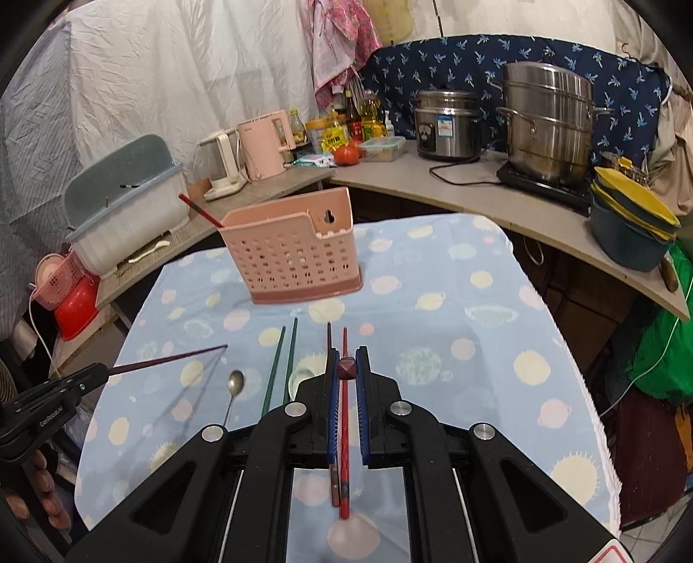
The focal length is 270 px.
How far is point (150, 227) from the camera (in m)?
0.58
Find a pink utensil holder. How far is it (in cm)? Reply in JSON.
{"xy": [292, 249], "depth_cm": 35.6}
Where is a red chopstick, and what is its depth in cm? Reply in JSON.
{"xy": [220, 225], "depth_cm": 33.9}
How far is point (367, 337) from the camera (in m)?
0.34
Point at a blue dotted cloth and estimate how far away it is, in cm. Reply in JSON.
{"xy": [448, 317], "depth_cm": 33.2}
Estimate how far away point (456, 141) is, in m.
0.74
